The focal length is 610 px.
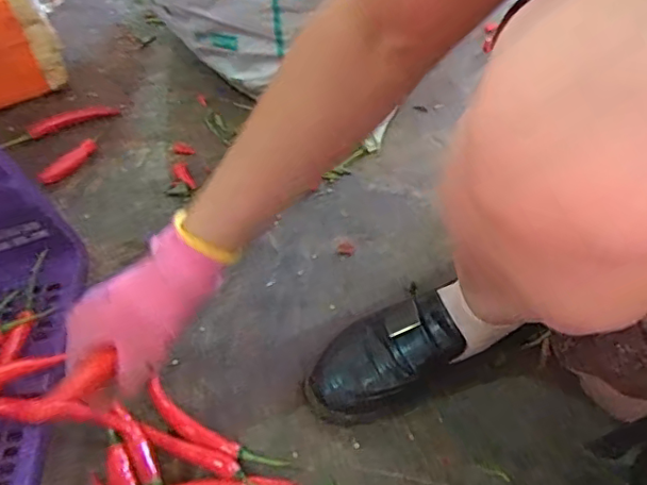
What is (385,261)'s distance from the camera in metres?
0.67

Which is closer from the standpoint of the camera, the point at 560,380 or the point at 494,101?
the point at 494,101

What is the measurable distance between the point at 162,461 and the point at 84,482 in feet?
0.25

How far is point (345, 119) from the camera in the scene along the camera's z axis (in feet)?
1.31

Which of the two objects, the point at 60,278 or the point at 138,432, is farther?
the point at 60,278

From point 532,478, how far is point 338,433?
169mm

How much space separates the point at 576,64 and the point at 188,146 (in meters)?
0.65

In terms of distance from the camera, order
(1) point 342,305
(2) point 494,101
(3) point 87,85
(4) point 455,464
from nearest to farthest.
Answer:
(2) point 494,101 → (4) point 455,464 → (1) point 342,305 → (3) point 87,85

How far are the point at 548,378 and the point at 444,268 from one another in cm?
15.4

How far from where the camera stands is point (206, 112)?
801 mm

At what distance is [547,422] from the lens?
0.54 metres

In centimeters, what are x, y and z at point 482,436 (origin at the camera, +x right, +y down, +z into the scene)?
(14.1, 17.2, 53.7)

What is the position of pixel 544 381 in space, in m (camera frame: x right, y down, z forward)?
(0.203, 0.128, 0.559)

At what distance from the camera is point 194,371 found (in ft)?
1.89

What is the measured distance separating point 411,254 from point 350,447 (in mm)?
225

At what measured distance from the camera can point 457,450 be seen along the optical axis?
53.1 centimetres

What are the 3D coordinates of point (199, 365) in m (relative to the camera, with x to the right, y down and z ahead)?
(-0.119, 0.118, 0.581)

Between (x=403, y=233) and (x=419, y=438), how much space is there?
23.8cm

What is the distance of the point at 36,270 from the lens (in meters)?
0.63

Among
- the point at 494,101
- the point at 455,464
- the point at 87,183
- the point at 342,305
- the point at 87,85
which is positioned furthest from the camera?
the point at 87,85

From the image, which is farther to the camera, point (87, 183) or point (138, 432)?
point (87, 183)

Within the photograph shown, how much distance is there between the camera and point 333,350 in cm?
57.3

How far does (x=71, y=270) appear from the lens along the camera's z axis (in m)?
0.64
